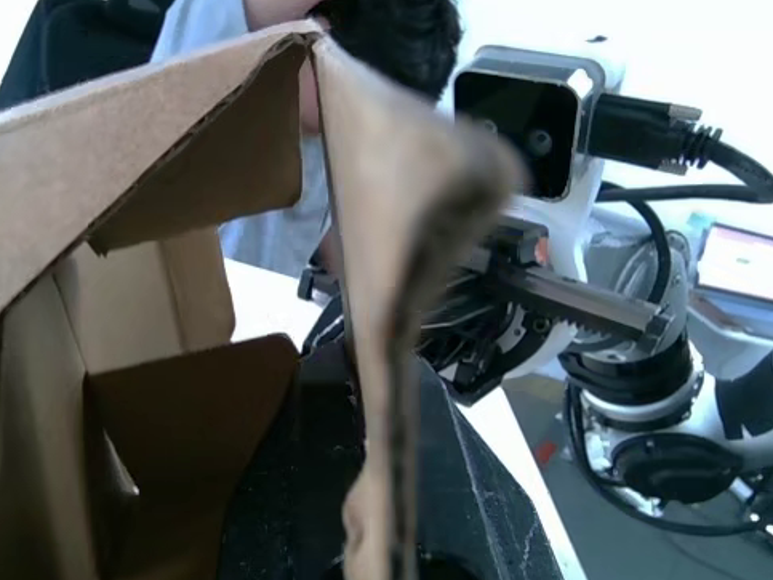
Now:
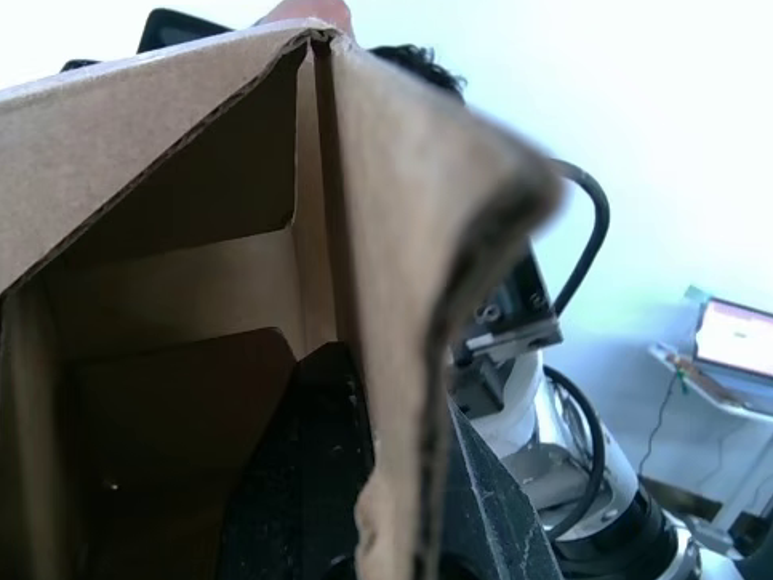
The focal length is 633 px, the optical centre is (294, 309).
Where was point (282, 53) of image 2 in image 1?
on the gripper
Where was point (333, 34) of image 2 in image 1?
on the gripper
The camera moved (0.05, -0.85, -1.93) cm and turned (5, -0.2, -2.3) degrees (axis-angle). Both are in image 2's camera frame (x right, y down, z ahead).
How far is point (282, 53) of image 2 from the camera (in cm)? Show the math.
Match in image 1: it moves with the camera, so can't triangulate
Depth ~ 6.1 cm
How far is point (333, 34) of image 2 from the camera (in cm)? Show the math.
Match in image 1: it moves with the camera, so can't triangulate
Depth ~ 6.2 cm
